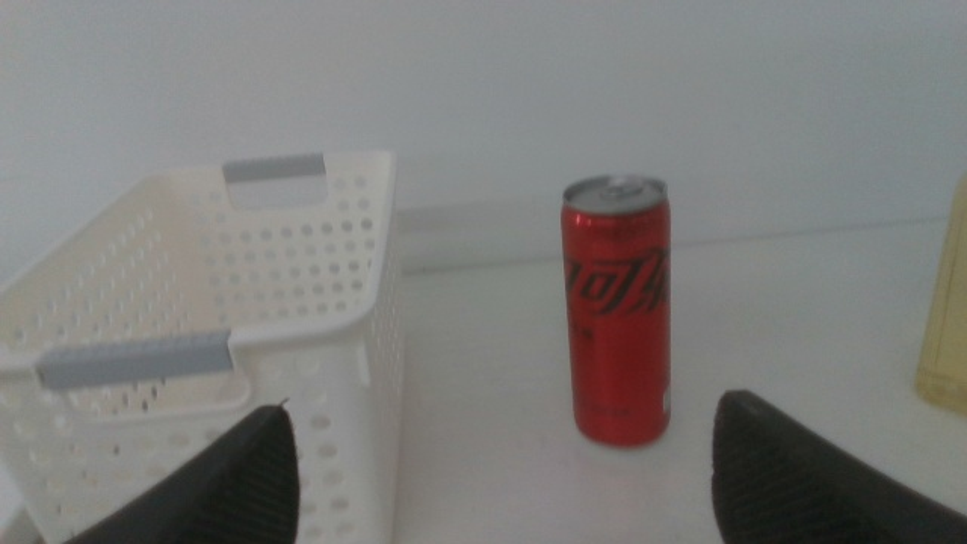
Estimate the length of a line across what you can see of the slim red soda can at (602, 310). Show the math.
Physical span ≈ 5.1 cm
Endpoints: (566, 311), (667, 310)
Span in pixels = √((667 - 566)² + (311 - 310)²) = 101 px
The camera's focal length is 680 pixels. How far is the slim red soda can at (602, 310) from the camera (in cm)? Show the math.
Depth = focal length · physical span / span in pixels = 680 · 5.1 / 101 = 34.3 cm
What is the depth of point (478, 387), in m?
0.471
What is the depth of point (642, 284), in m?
0.333
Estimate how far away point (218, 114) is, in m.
0.579
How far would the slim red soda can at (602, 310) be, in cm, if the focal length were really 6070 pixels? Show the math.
Depth = focal length · physical span / span in pixels = 6070 · 5.1 / 101 = 306.5 cm
